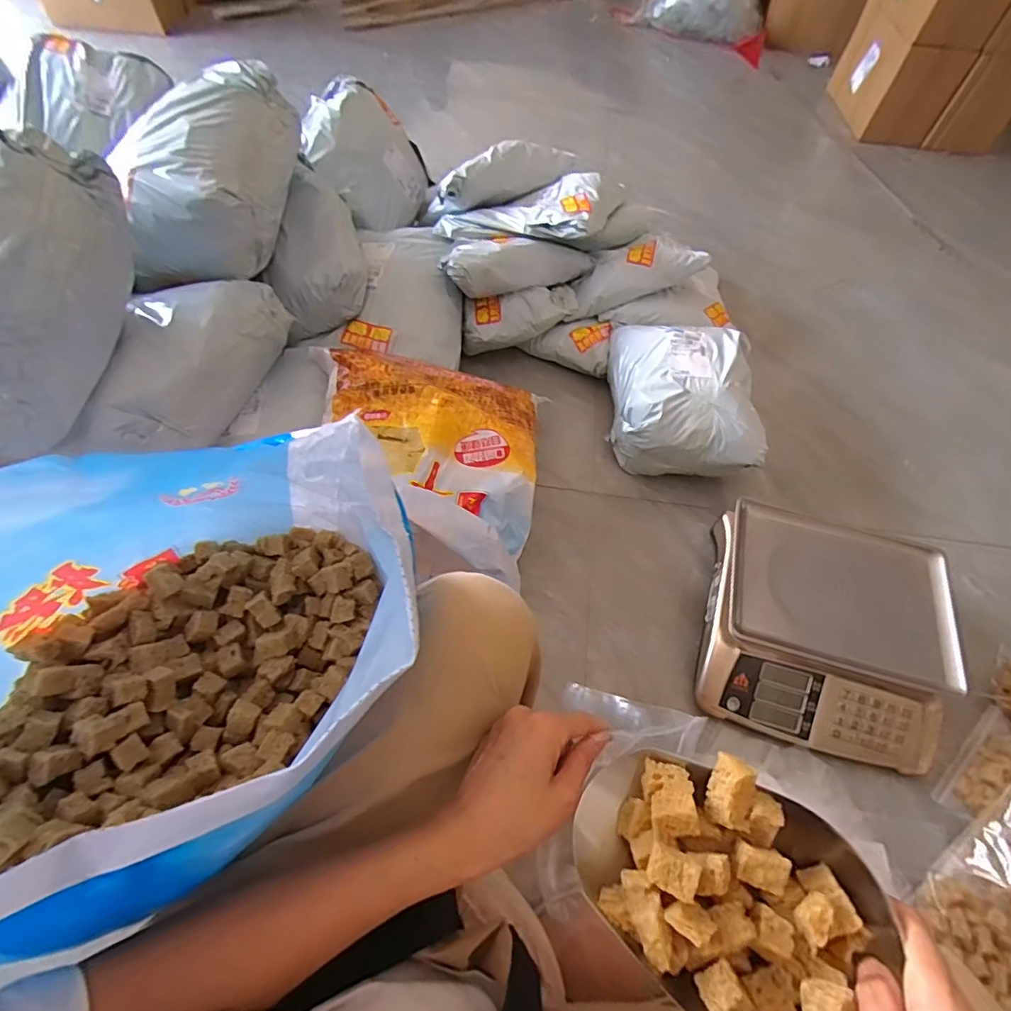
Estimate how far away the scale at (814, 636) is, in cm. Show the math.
Edge pixels: (704, 611), (966, 680)
Physical size ≈ 41.6 cm
Size in pixels = √((966 - 704)² + (680 - 611)²) = 271 px
Focal length ≈ 530 px
Distance = focal length · physical size / size in pixels = 530 · 41.6 / 271 = 81.4 cm
